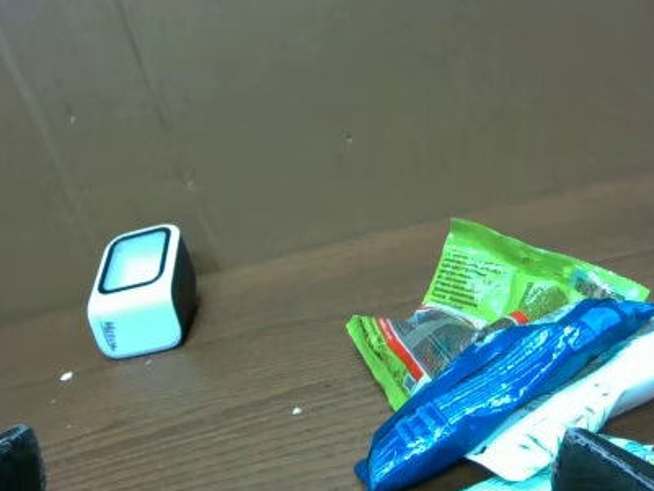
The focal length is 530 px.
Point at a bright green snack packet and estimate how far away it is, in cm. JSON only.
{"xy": [504, 281], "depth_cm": 38.5}
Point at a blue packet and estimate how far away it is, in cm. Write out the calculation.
Pixel: (512, 369)
Edges: (472, 347), (516, 408)
Size in the image = √((516 - 472)² + (408 - 347)²) = 75 px
Actual size ≈ 4.3 cm
Depth = focal length × actual size / size in the image = 530 × 4.3 / 75 = 30.4 cm
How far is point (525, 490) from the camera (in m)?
0.240
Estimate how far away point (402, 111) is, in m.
0.565
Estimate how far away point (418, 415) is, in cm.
29.0
